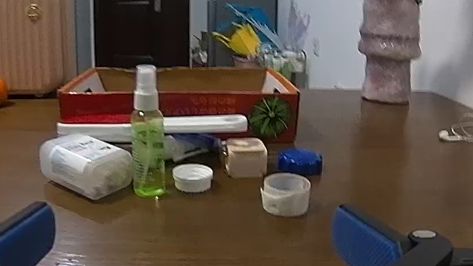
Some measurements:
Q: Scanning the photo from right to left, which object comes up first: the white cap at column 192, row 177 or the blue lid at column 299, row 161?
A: the blue lid
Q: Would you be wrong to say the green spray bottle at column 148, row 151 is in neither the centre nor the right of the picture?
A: no
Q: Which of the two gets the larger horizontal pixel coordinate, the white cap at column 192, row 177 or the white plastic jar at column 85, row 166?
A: the white cap
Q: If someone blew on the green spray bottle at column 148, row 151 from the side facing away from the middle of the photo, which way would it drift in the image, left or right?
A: right
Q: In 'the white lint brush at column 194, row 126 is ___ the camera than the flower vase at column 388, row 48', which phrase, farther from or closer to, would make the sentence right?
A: closer to
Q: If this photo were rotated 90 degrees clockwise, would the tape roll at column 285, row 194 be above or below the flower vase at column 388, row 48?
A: above
